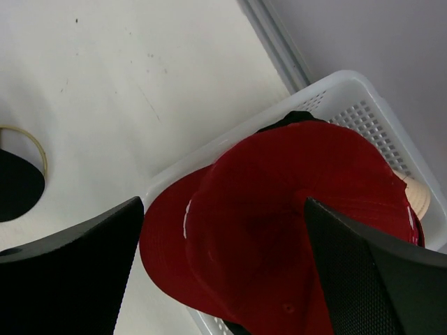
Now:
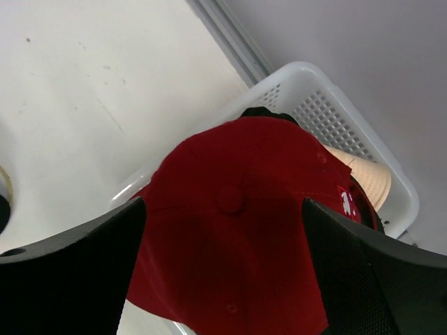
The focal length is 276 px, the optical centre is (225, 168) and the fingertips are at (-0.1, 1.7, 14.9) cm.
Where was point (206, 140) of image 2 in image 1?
[273, 140]
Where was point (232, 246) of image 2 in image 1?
[302, 247]
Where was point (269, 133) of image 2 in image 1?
[338, 140]
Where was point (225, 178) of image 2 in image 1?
[298, 179]
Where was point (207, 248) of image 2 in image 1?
[276, 246]
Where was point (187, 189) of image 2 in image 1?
[259, 186]
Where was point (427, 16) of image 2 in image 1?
out of view
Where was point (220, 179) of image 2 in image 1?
[292, 180]
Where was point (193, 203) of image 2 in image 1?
[264, 201]
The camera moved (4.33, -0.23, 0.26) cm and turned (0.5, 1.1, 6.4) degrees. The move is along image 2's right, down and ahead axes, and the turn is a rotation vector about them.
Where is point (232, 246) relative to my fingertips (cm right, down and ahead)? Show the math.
In image 1: (302, 247)
Lens distortion: small
Without the rotation = (302, 247) rotated by (-0.5, -1.1, -6.4) degrees = (305, 240)
Disparity in x = 305 - 232 = 73 px
Pixels from centre = 305 - 225 = 80 px
Depth = (focal length * move right - pixels from centre * move ahead) / disparity = (276 * 4.33 - 80 * 0.26) / 73 = (1195.08 - 20.8) / 73 = 1174.28 / 73 = 16.1 cm
Right of the camera = (x - centre x) * depth / focal length = (232 - 225) * 16.1 / 276 = 0.4 cm
Down from the camera = (y - centre y) * depth / focal length = (246 - 168) * 16.1 / 276 = 4.6 cm
From the fingertips = (right, down, depth) - fingertips = (0.4, 4.6, 16.1) - (-0.1, 1.7, 14.9) = (0.5, 2.9, 1.2) cm
Between the fingers? no
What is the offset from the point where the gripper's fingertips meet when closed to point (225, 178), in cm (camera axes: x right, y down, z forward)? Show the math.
In image 1: (298, 179)
Lens distortion: small
Without the rotation = (298, 179) rotated by (-0.5, -1.1, -6.4) degrees = (293, 173)
Disparity in x = 293 - 225 = 68 px
Pixels from centre = 293 - 225 = 68 px
Depth = (focal length * move right - pixels from centre * move ahead) / disparity = (276 * 4.33 - 68 * 0.26) / 68 = (1195.08 - 17.68) / 68 = 1177.4 / 68 = 17.3 cm
Right of the camera = (x - centre x) * depth / focal length = (225 - 225) * 17.3 / 276 = 0.0 cm
Down from the camera = (y - centre y) * depth / focal length = (178 - 168) * 17.3 / 276 = 0.6 cm
From the fingertips = (right, down, depth) - fingertips = (0.0, 0.6, 17.3) - (-0.1, 1.7, 14.9) = (0.1, -1.1, 2.4) cm
Between the fingers? no
